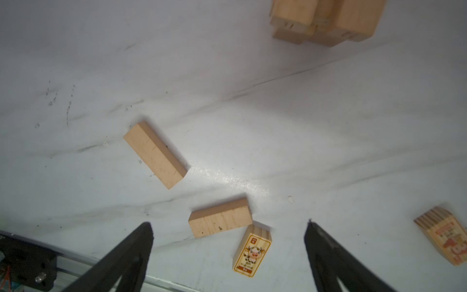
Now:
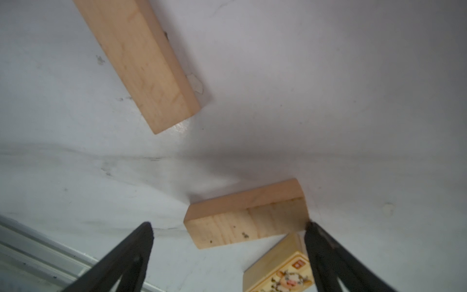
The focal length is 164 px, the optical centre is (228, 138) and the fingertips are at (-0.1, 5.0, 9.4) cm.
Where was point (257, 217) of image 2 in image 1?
[226, 217]
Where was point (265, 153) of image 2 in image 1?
[222, 185]
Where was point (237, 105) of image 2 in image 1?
[202, 167]
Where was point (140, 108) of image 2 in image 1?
[160, 179]
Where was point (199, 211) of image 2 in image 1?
[196, 215]
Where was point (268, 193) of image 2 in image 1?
[231, 204]
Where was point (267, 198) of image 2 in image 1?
[231, 207]
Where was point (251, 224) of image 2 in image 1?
[223, 221]
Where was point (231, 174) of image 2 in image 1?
[209, 198]
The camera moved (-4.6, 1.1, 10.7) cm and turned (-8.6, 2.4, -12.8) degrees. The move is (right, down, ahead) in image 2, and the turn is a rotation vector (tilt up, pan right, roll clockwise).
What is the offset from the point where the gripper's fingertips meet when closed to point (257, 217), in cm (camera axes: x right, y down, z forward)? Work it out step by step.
In image 1: (226, 217)
Lens distortion: small
Corrected for the turn = (226, 217) rotated by (8.6, -2.4, 12.8) degrees = (206, 186)
Disparity in x = 206 − 257 = -51 px
Pixels from centre = 206 − 228 = -22 px
Depth = (focal length × move right − pixels from centre × move ahead) ÷ disparity = (164 × (-4.6) − (-22) × 10.7) ÷ (-51) = (-754.4 − (-235.4)) ÷ (-51) = -519 ÷ (-51) = 10.2 cm
Right of the camera ≈ 1.8 cm
Down from the camera ≈ 4.6 cm
Offset = (right, down, depth) − fingertips = (1.8, 4.6, 10.2) − (-0.1, 5.0, 9.4) = (1.9, -0.4, 0.8) cm
Is that point where the fingertips would close? maybe
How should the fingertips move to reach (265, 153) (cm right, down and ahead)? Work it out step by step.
In image 1: (222, 185)
Lens distortion: small
Corrected for the turn = (222, 185) rotated by (8.6, -2.4, 12.8) degrees = (208, 156)
Disparity in x = 208 − 265 = -57 px
Pixels from centre = 208 − 228 = -20 px
Depth = (focal length × move right − pixels from centre × move ahead) ÷ disparity = (164 × (-4.6) − (-20) × 10.7) ÷ (-57) = (-754.4 − (-214)) ÷ (-57) = -540.4 ÷ (-57) = 9.5 cm
Right of the camera = (x − centre x) × depth ÷ focal length = (265 − 228) × 9.5 ÷ 164 = 2.1 cm
Down from the camera = (y − centre y) × depth ÷ focal length = (153 − 138) × 9.5 ÷ 164 = 0.9 cm
Offset = (right, down, depth) − fingertips = (2.1, 0.9, 9.5) − (-0.1, 5.0, 9.4) = (2.2, -4.1, 0.1) cm
Is that point where the fingertips would close? no
